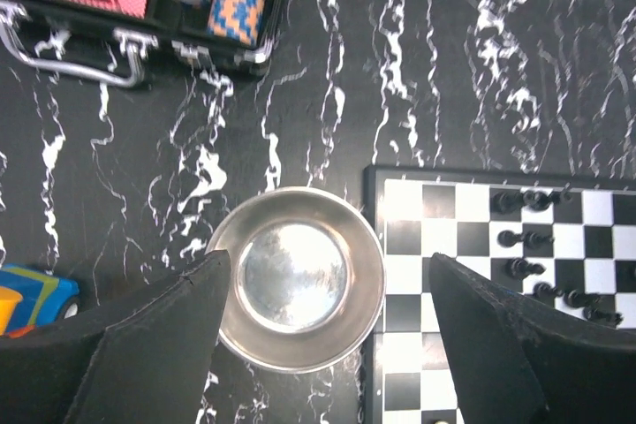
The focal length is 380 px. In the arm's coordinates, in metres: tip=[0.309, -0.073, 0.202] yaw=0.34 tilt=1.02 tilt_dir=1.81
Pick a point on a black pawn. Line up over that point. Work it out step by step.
Black pawn: at (579, 299)
Where the gripper would land: (295, 265)
Gap right in the picture ≈ 0.252 m
Gap up in the picture ≈ -0.030 m
Picture right, in the arm's axes = (cos(yaw), sin(yaw)) = (cos(0.34), sin(0.34)) = (0.943, 0.333)
Picture up, in the arm's axes = (-sin(yaw), cos(yaw)) = (-0.333, 0.943)
Move = gap right · picture right + gap up · picture up = 0.252 · (0.943, 0.333) + (-0.030) · (-0.333, 0.943) = (0.248, 0.056) m
Target = tip + move = (0.309, -0.073) + (0.248, 0.056) = (0.557, -0.017) m
Distance to move = √(0.248² + 0.056²) = 0.254 m
Lined up before moving (within 0.02 m)? 0.254 ≥ 0.02, so no
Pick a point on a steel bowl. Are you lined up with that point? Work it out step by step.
Steel bowl: at (298, 238)
Where the gripper would land: (295, 265)
Gap right in the picture ≈ 0.002 m
Gap up in the picture ≈ 0.021 m
Picture right, in the arm's axes = (cos(yaw), sin(yaw)) = (cos(0.34), sin(0.34)) = (0.943, 0.333)
Picture up, in the arm's axes = (-sin(yaw), cos(yaw)) = (-0.333, 0.943)
Move = gap right · picture right + gap up · picture up = 0.002 · (0.943, 0.333) + 0.021 · (-0.333, 0.943) = (-0.005, 0.020) m
Target = tip + move = (0.309, -0.073) + (-0.005, 0.020) = (0.304, -0.053) m
Distance to move = √((-0.005)² + 0.020²) = 0.021 m
Lined up (within 0.02 m)? 0.021 ≥ 0.02, so no
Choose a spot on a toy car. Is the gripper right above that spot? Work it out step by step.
Toy car: at (48, 305)
Where the gripper would land: (295, 265)
Gap right in the picture ≈ -0.178 m
Gap up in the picture ≈ -0.030 m
Picture right, in the arm's axes = (cos(yaw), sin(yaw)) = (cos(0.34), sin(0.34)) = (0.943, 0.333)
Picture up, in the arm's axes = (-sin(yaw), cos(yaw)) = (-0.333, 0.943)
Move = gap right · picture right + gap up · picture up = -0.178 · (0.943, 0.333) + (-0.030) · (-0.333, 0.943) = (-0.158, -0.088) m
Target = tip + move = (0.309, -0.073) + (-0.158, -0.088) = (0.151, -0.161) m
Distance to move = √((-0.158)² + (-0.088)²) = 0.181 m
Lined up (within 0.02 m)? 0.181 ≥ 0.02, so no
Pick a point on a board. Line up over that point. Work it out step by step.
Board: at (433, 215)
Where the gripper would land: (295, 265)
Gap right in the picture ≈ 0.117 m
Gap up in the picture ≈ 0.042 m
Picture right, in the arm's axes = (cos(yaw), sin(yaw)) = (cos(0.34), sin(0.34)) = (0.943, 0.333)
Picture up, in the arm's axes = (-sin(yaw), cos(yaw)) = (-0.333, 0.943)
Move = gap right · picture right + gap up · picture up = 0.117 · (0.943, 0.333) + 0.042 · (-0.333, 0.943) = (0.096, 0.079) m
Target = tip + move = (0.309, -0.073) + (0.096, 0.079) = (0.405, 0.006) m
Distance to move = √(0.096² + 0.079²) = 0.124 m
Lined up before moving (within 0.02 m)? 0.124 ≥ 0.02, so no
